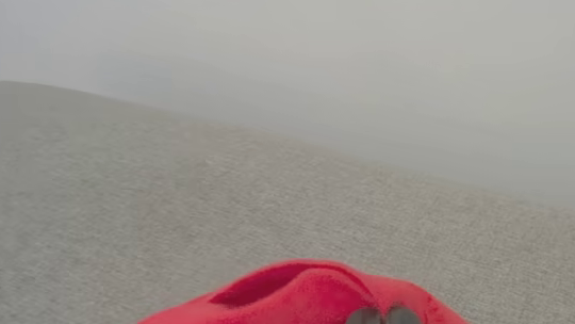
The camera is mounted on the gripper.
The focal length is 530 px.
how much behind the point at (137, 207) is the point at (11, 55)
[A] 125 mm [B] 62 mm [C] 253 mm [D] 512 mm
[D]
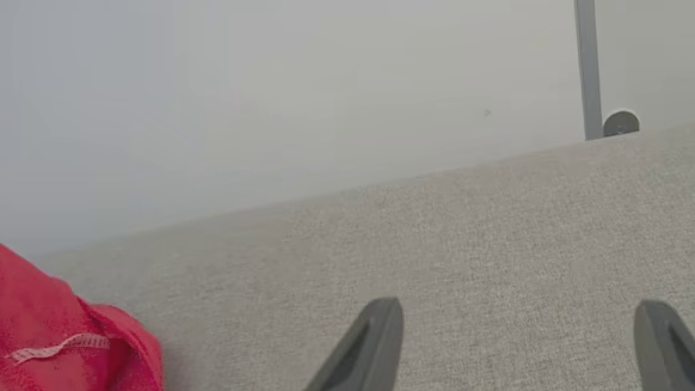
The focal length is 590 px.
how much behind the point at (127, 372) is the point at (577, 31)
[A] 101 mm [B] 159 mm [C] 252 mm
[C]
